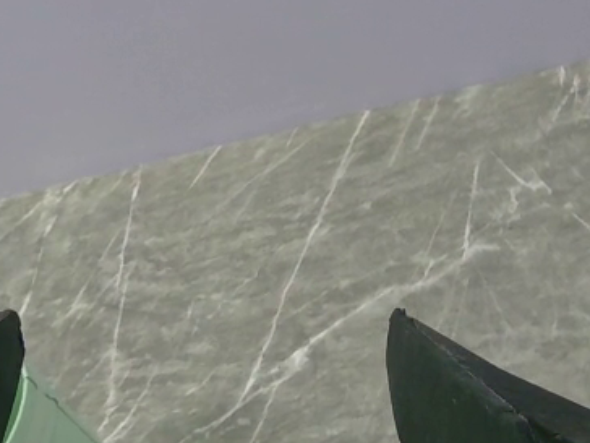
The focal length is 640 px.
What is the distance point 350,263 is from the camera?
468mm

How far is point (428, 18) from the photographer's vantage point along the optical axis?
553 mm

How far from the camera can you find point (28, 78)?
62.9cm

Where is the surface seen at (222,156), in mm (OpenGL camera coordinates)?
(-72, 64, -630)

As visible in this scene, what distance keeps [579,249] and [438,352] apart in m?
0.34

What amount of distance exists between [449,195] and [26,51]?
425 mm

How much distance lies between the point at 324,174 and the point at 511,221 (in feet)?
0.54

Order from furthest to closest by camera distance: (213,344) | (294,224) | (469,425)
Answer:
(294,224)
(213,344)
(469,425)

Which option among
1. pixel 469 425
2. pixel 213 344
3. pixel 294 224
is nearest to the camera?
pixel 469 425

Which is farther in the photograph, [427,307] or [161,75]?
[161,75]

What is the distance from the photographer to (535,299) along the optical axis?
15.73 inches

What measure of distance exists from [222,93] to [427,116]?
19.1cm

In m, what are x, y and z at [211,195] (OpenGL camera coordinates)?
(-0.078, 0.024, -0.589)

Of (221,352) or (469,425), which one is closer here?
(469,425)

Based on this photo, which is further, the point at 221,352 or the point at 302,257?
the point at 302,257

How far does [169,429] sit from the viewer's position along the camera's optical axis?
1.338 feet

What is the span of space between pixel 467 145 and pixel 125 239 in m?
0.31

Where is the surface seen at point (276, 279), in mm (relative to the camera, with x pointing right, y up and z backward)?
(-15, -44, -480)

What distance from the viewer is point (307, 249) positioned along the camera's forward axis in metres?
0.49

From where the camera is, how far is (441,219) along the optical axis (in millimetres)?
472

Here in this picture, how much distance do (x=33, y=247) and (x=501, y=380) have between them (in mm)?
600

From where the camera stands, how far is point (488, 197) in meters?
0.47

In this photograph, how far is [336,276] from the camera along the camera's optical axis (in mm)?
464
